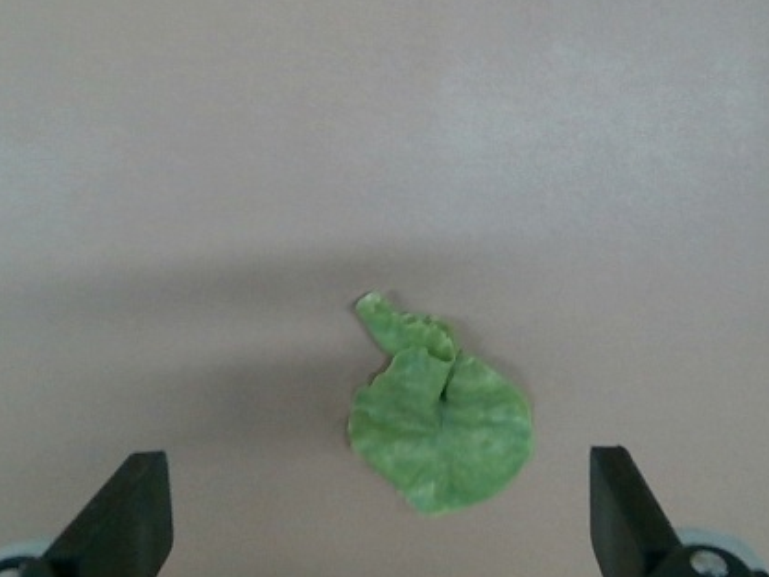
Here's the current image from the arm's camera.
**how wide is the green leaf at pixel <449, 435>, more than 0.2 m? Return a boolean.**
False

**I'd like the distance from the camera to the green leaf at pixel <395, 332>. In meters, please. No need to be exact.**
0.45

